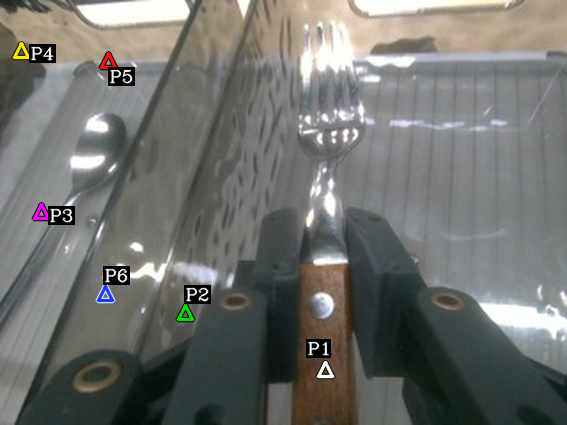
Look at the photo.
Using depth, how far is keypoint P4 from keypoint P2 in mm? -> Best guess: 256 mm.
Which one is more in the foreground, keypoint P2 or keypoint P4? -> The nearer one is keypoint P2.
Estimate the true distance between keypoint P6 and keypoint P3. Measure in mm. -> ~143 mm
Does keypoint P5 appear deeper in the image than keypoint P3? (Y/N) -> Y.
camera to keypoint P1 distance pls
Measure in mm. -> 69 mm or so.
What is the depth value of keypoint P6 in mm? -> Looks like 136 mm.
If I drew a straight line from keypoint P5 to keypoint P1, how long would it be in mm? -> Somewhere around 296 mm.
